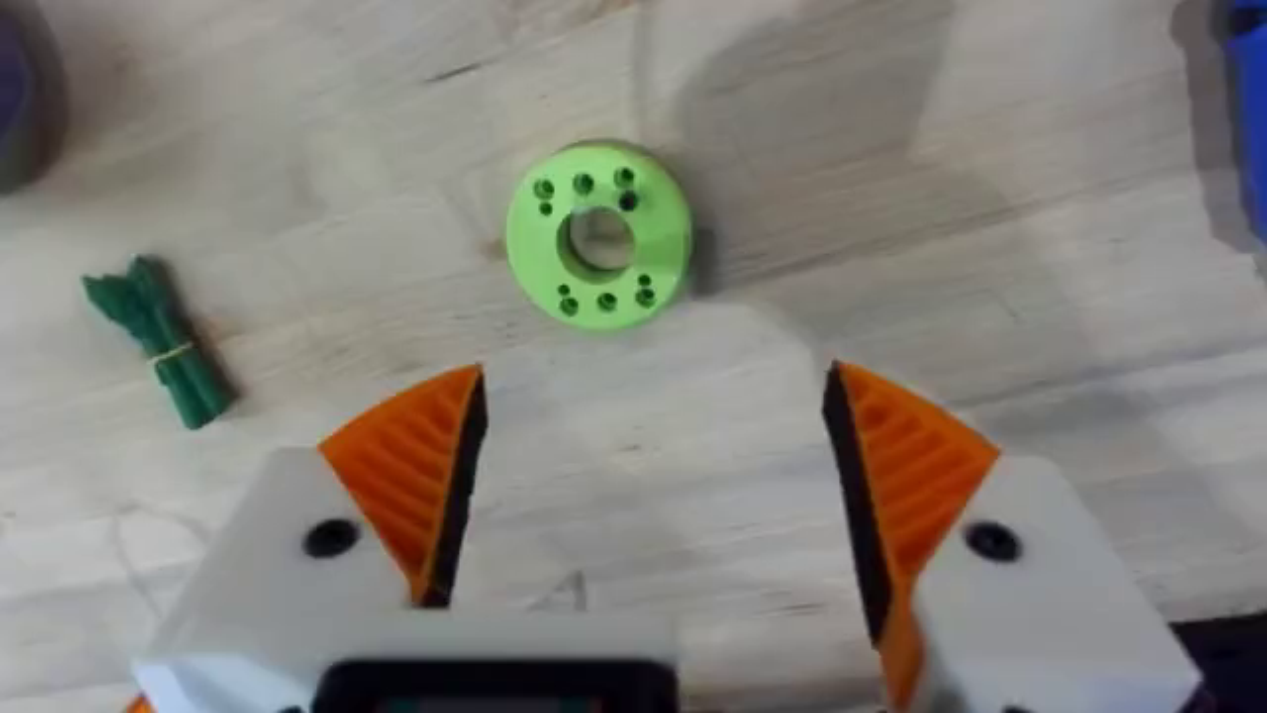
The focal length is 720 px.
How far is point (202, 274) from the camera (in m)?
0.403
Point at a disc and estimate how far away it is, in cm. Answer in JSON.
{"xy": [545, 248], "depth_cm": 34.4}
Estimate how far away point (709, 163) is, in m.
0.336
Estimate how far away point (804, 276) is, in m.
0.350
